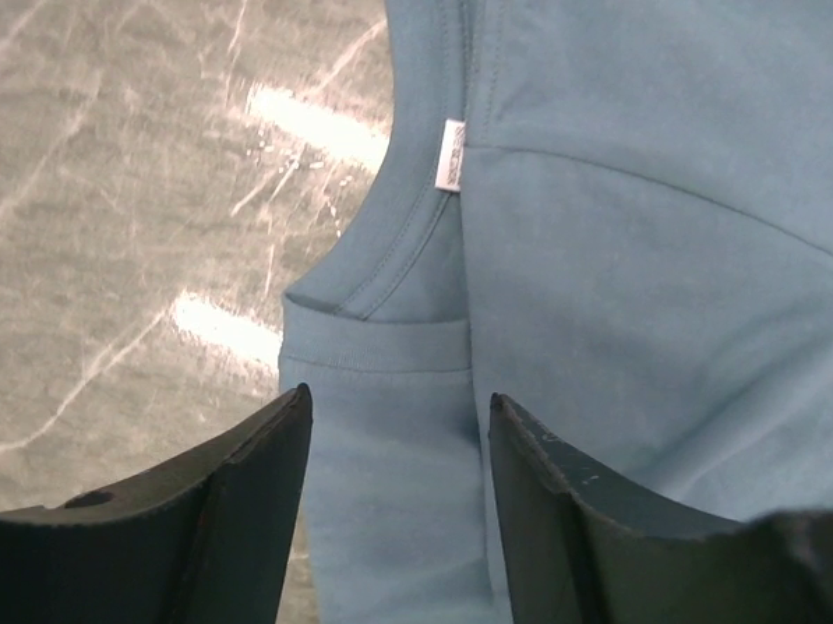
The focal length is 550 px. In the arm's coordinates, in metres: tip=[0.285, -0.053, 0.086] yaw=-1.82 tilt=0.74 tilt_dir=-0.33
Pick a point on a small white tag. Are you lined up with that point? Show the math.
Small white tag: pixel (455, 129)
Going straight down, the gripper lands at: (395, 356)
Offset right in the image ≈ 0.022 m
Offset up in the image ≈ 0.087 m
Image right, in the arm's axes = (cos(yaw), sin(yaw)) = (cos(-1.82), sin(-1.82)) = (-0.247, -0.969)
Image up, in the arm's axes = (-sin(yaw), cos(yaw)) = (0.969, -0.247)
Move = offset right × image right + offset up × image up = 0.022 × (-0.247, -0.969) + 0.087 × (0.969, -0.247) = (0.079, -0.043) m
New position = tip + move = (0.285, -0.053) + (0.079, -0.043) = (0.364, -0.096) m
Length of the move = √(0.079² + (-0.043)²) = 0.090 m
Lined up (within 0.02 m)? 0.090 ≥ 0.02, so no
